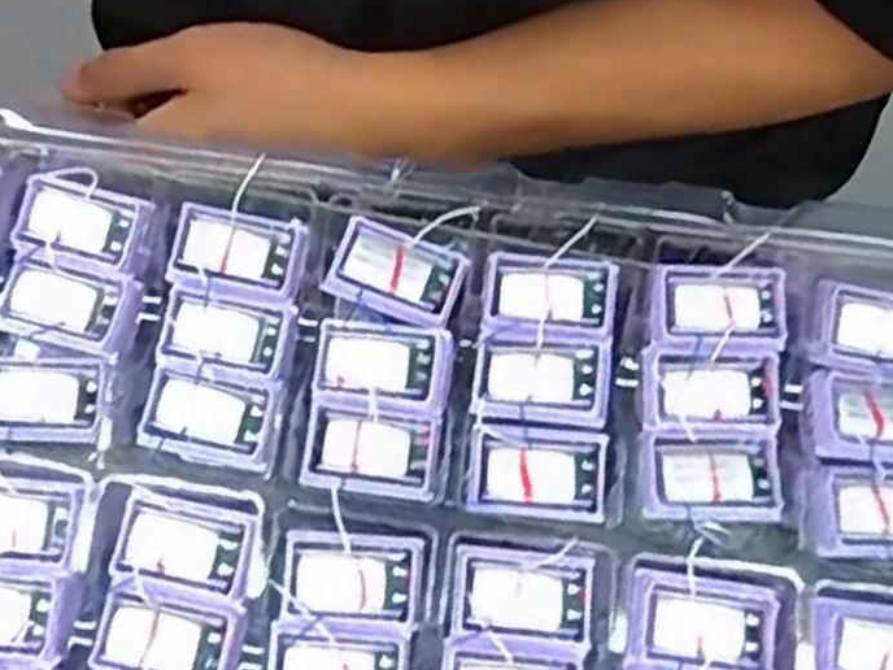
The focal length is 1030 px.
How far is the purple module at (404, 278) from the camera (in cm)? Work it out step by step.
Endpoints: (335, 252), (457, 297)
True size ~ 3.4 cm
Apparent size = sqrt((457 - 335)**2 + (297 - 252)**2) = 130 px
Depth = focal length * true size / apparent size = 1030 * 3.4 / 130 = 26.9 cm
